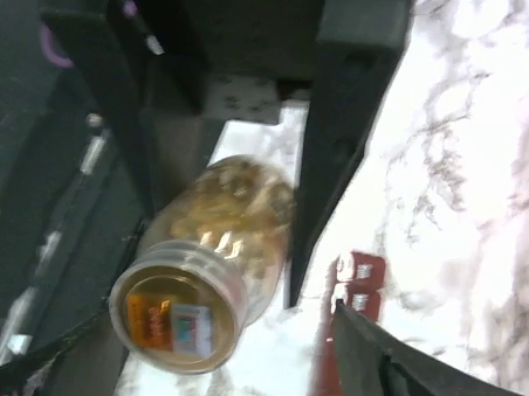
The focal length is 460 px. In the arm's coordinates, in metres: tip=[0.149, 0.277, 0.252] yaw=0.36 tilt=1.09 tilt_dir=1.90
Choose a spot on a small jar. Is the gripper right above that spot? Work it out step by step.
Small jar: pixel (201, 279)
Going straight down, the gripper lands at: (226, 320)
Gap right in the picture ≈ -0.007 m
Gap up in the picture ≈ 0.008 m
Picture right, in the arm's axes = (cos(yaw), sin(yaw)) = (cos(0.36), sin(0.36)) = (0.936, 0.352)
Picture up, in the arm's axes = (-sin(yaw), cos(yaw)) = (-0.352, 0.936)
Move = gap right × picture right + gap up × picture up = -0.007 × (0.936, 0.352) + 0.008 × (-0.352, 0.936) = (-0.009, 0.005) m
New position = tip + move = (0.149, 0.277) + (-0.009, 0.005) = (0.140, 0.282) m
Length of the move = √((-0.009)² + 0.005²) = 0.010 m
Lined up (within 0.02 m)? 0.010 < 0.02, so yes
